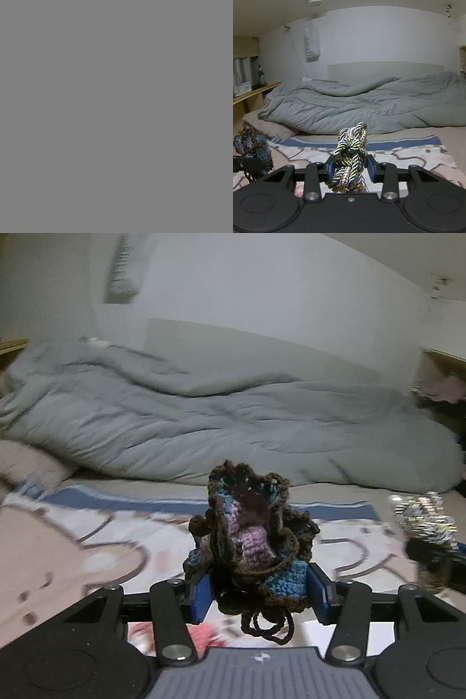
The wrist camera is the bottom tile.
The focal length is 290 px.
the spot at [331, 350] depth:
48.9 inches
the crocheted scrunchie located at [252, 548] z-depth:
4.9 inches
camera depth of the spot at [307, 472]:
33.8 inches
